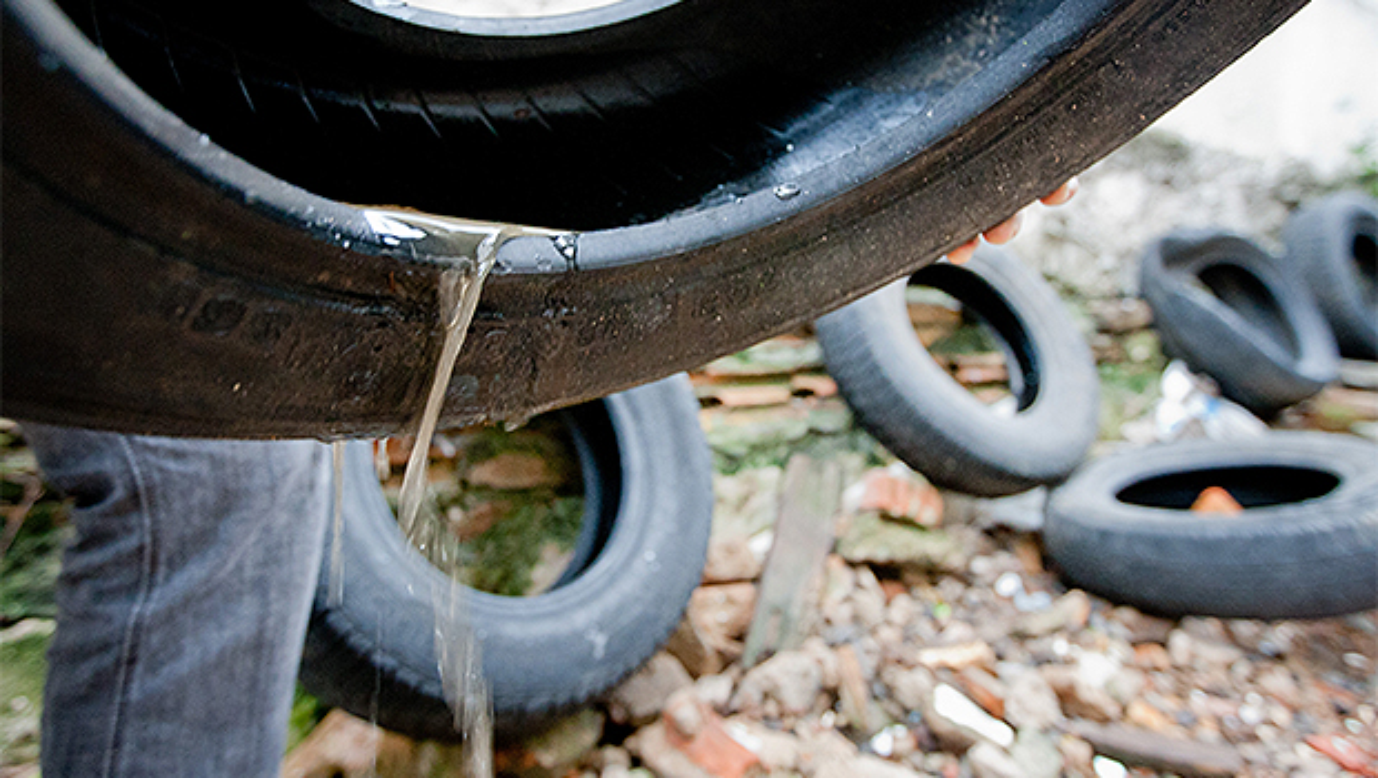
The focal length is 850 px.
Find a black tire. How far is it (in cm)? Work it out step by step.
Pixel: (541, 625)
Opposite edges: (314, 692), (710, 483)
Apparent span = √((710 − 314)² + (692 − 483)²) = 448 px
Actual span ≈ 59.0 cm
Depth = focal length × actual span / apparent span = 850 × 59.0 / 448 = 111.9 cm
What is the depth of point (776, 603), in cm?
147.0
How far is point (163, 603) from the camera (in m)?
0.645
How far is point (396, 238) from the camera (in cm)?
46.3
